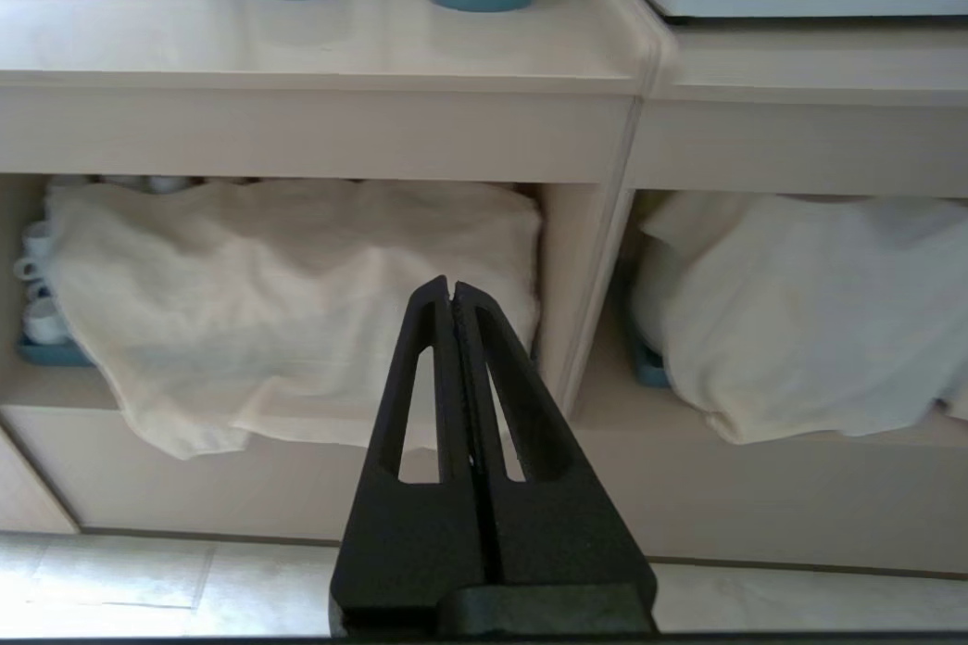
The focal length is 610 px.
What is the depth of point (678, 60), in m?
0.505
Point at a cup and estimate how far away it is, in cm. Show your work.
Pixel: (46, 329)
Opposite edges: (32, 302), (53, 344)
Apparent span = sqrt((53 - 32)**2 + (344 - 302)**2) = 47 px
Real span ~ 7.0 cm
Distance from the camera = focal length * real span / apparent span = 610 * 7.0 / 47 = 90.9 cm
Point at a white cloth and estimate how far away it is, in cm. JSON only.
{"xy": [235, 287], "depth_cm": 83.2}
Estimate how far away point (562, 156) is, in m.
0.567
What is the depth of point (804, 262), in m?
0.749
